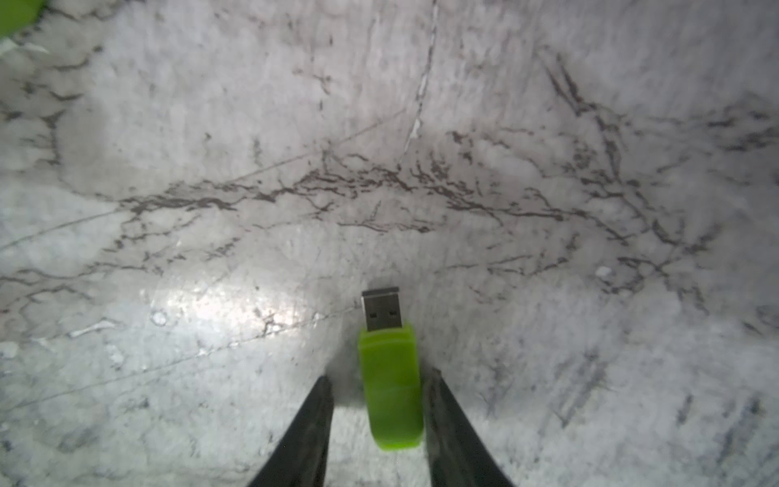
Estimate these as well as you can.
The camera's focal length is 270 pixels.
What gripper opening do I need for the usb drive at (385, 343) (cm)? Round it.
It's about 2 cm across.

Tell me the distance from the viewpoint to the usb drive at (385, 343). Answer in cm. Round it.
The depth is 8 cm.

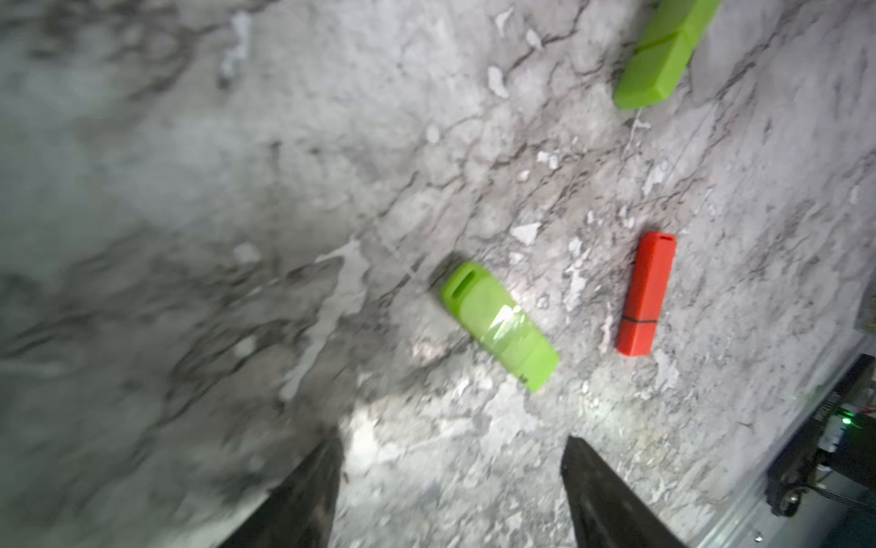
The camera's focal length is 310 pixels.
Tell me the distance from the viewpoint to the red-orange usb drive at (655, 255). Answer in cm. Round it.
The depth is 14 cm.

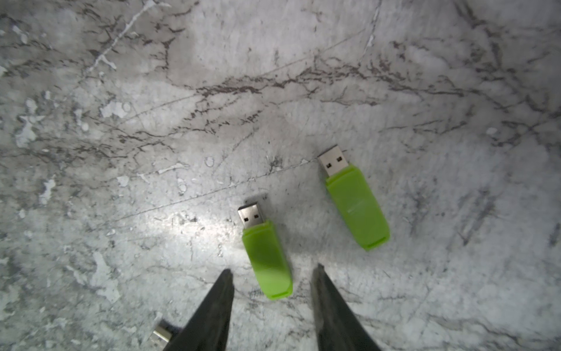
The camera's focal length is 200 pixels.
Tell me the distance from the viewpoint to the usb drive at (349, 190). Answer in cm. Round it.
The depth is 10 cm.

